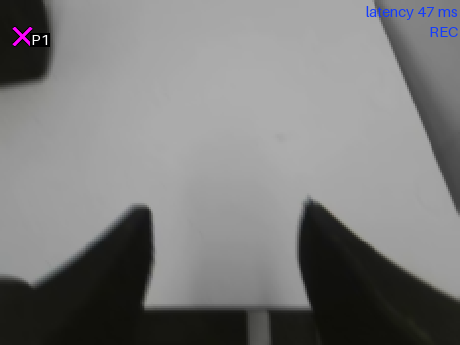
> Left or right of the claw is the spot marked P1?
Left
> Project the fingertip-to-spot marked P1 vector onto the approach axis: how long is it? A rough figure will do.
~0.26 metres
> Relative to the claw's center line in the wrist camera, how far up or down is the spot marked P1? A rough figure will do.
Up: 0.04 metres
